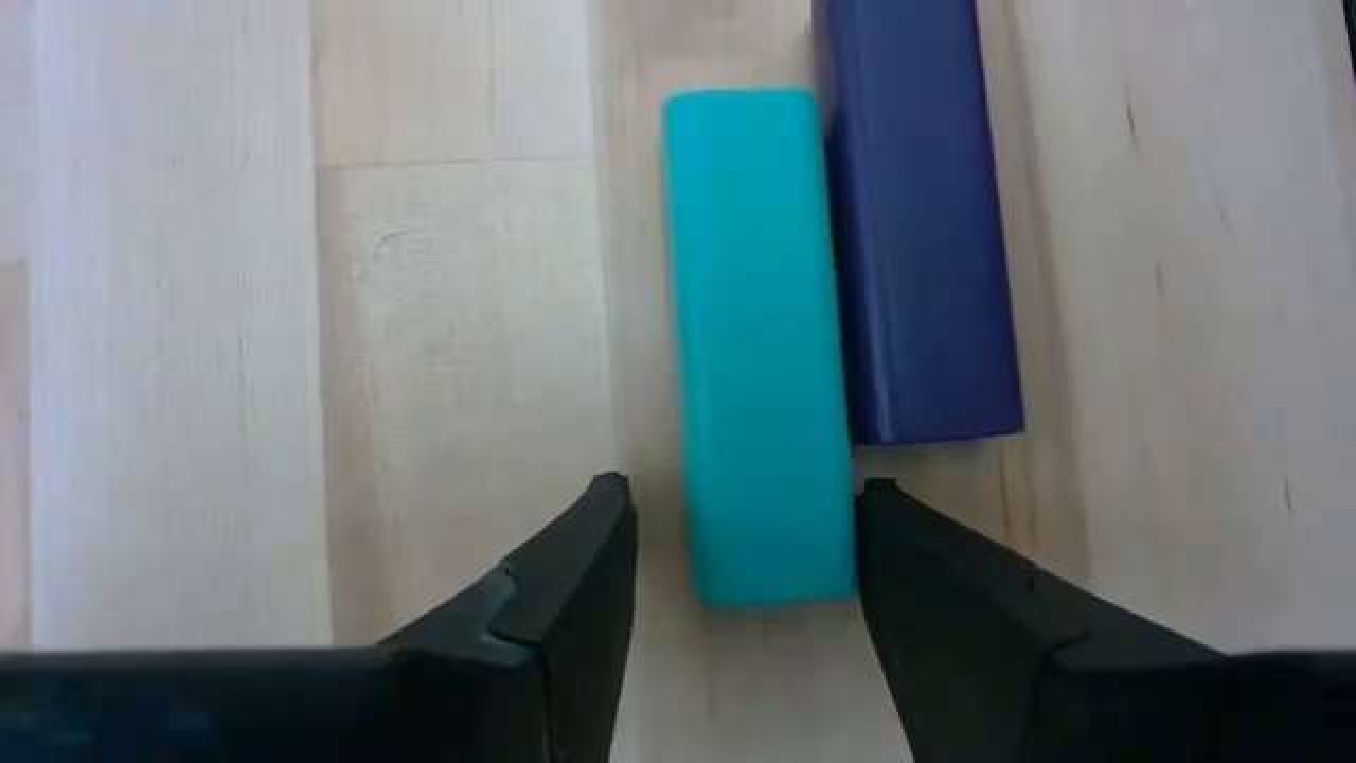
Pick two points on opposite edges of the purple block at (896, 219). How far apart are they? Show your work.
Physical span ≈ 2.5 cm
Opposite edges: (832, 226), (999, 209)
Span in the image = √((999 − 832)² + (226 − 209)²) = 168 px
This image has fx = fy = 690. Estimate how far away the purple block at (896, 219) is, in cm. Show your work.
Depth = focal length × physical span ÷ span in the image = 690 × 2.5 ÷ 168 = 10.3 cm
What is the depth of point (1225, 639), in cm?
11.5
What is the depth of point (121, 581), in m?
0.10
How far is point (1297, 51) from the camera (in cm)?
12.4
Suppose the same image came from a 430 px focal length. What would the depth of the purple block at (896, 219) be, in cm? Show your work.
Depth = focal length × physical span ÷ span in the image = 430 × 2.5 ÷ 168 = 6.4 cm
